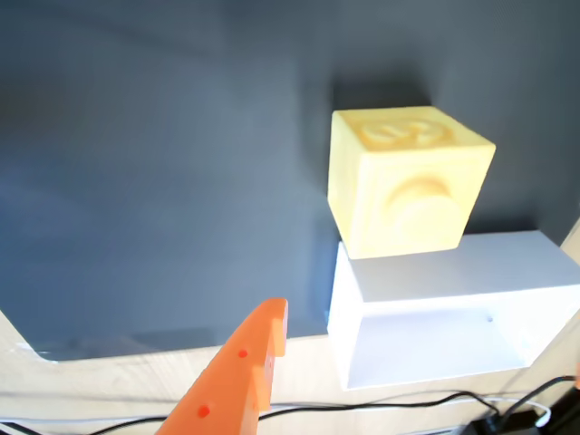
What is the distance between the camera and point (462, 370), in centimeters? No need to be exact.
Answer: In camera coordinates, point (462, 370) has a depth of 24 cm.
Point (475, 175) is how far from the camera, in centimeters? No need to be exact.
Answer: Point (475, 175) appears at a camera distance of 13 cm.
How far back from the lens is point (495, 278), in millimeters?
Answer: From the viewpoint of this photo, point (495, 278) is 179 mm away.
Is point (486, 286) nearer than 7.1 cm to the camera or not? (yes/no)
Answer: No
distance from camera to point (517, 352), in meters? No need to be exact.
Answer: The camera is separated from point (517, 352) by 0.24 m.
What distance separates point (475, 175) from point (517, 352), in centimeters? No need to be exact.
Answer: The distance of point (475, 175) from point (517, 352) is about 19 cm.
